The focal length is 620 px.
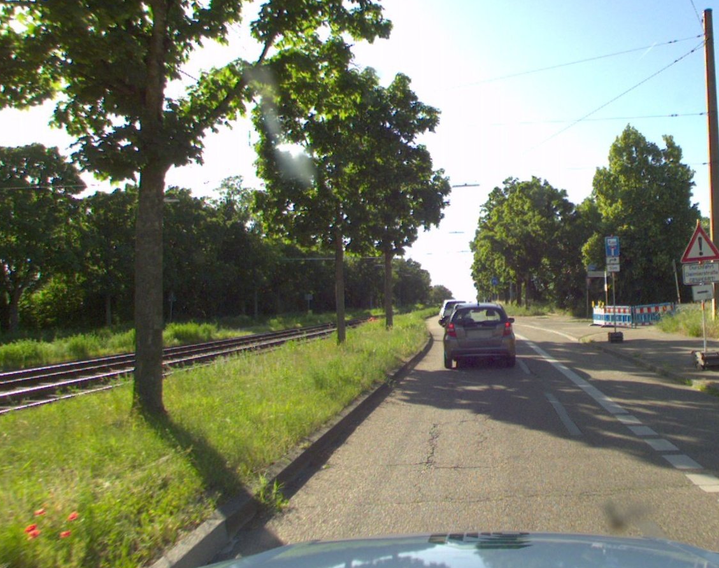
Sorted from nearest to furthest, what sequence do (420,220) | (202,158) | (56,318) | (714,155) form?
(202,158)
(714,155)
(420,220)
(56,318)

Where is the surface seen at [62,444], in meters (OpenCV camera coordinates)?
(-2.62, 1.45, 6.18)

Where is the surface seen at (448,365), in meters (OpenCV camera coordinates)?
(2.02, 1.79, 13.50)

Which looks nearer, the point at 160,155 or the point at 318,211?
the point at 160,155

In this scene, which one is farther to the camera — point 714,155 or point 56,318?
point 56,318

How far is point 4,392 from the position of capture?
14239 mm

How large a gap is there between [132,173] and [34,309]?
5873 cm

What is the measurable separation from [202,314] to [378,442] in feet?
200

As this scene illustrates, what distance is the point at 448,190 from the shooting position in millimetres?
29167

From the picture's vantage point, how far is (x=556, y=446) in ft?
20.6

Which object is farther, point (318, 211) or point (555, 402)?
point (318, 211)

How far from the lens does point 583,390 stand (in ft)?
32.4

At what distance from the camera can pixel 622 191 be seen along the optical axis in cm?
4050

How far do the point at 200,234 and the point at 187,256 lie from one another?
2.50m

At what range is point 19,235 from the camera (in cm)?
3882

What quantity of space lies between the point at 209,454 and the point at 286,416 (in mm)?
1613

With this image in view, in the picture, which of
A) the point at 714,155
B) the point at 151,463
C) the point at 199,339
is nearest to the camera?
the point at 151,463

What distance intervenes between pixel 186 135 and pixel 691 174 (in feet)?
141

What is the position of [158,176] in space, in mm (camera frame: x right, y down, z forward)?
(-2233, -1226, 7703)

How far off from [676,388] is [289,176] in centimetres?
1048

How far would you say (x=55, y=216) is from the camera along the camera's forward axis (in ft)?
135

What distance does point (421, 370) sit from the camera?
45.7ft

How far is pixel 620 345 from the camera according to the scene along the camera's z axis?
17.7m
